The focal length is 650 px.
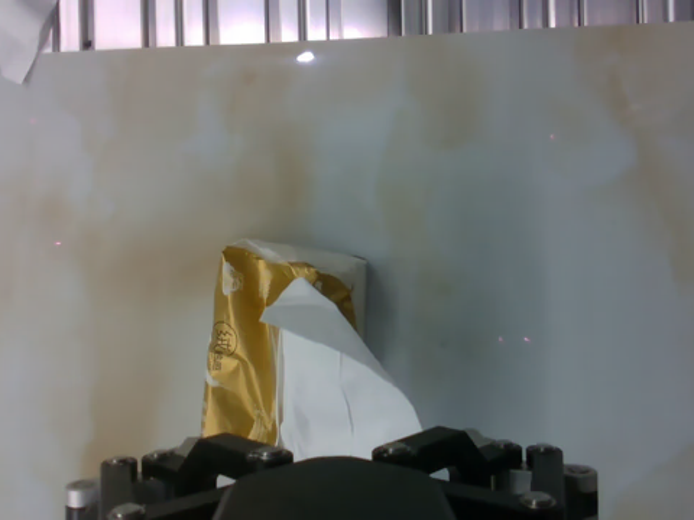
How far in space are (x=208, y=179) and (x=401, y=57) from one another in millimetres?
147

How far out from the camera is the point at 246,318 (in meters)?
0.39

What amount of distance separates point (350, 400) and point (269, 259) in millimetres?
100

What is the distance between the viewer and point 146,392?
0.42 m

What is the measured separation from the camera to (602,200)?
42.5cm

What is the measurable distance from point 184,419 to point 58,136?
19.7cm

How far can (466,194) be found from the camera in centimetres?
42.2

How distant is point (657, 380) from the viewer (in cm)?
42.5

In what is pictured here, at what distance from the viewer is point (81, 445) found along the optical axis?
41.5 centimetres

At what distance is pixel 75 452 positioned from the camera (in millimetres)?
415

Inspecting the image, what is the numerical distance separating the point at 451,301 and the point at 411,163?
0.304ft

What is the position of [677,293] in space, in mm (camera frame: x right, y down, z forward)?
(214, 22, 426)

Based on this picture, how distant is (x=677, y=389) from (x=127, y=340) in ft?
1.16

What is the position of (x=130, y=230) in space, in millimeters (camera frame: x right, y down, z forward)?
(-138, -19, 416)

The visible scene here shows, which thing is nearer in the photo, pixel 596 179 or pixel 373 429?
pixel 373 429

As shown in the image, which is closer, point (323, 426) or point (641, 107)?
point (323, 426)

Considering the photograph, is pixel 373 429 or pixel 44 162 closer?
pixel 373 429

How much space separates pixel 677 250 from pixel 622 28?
14.9 cm

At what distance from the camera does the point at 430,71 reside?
1.385 ft

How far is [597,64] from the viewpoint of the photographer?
42.5 cm

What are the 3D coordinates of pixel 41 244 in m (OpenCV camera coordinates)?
(-0.194, -0.010, 0.415)
